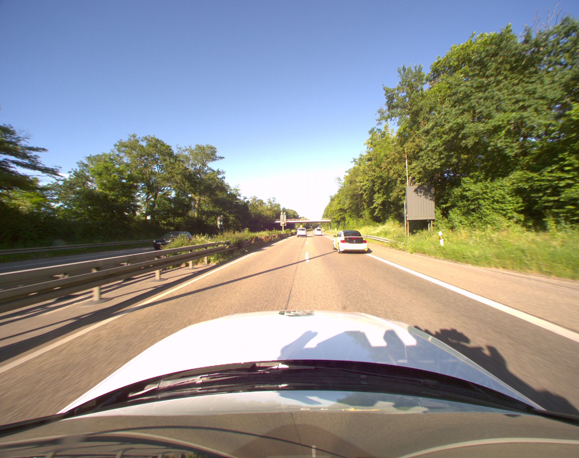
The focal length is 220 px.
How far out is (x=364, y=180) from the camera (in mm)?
30822

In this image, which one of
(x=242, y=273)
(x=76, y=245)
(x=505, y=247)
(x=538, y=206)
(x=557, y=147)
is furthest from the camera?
(x=76, y=245)

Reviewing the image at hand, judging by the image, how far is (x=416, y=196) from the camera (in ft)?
57.1

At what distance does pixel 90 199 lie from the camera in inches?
892

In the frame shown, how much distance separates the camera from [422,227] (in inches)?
766

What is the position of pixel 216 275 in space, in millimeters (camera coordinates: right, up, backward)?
(-2592, -1572, -7283)

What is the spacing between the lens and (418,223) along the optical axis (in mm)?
19352

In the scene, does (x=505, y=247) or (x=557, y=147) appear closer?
(x=505, y=247)

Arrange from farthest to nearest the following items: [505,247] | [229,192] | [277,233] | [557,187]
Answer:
[229,192] > [277,233] > [557,187] > [505,247]

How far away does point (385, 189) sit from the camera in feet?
94.9

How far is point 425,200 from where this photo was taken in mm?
17352

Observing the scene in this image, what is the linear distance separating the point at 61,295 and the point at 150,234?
31.0m

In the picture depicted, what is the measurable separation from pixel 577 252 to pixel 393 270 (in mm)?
4952

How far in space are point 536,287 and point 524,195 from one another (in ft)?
27.7

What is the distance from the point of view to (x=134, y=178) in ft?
91.2

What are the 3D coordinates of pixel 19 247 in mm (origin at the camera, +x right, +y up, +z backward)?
(-20308, -1438, -16083)

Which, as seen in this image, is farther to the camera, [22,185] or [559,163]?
[22,185]

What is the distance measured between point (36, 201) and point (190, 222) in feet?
62.1

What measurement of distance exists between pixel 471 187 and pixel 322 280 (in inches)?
519

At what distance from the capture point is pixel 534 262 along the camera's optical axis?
7013 millimetres

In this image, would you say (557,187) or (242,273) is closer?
(242,273)

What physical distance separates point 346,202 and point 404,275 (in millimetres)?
42050

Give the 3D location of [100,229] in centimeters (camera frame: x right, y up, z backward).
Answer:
(-2043, -19, -2298)
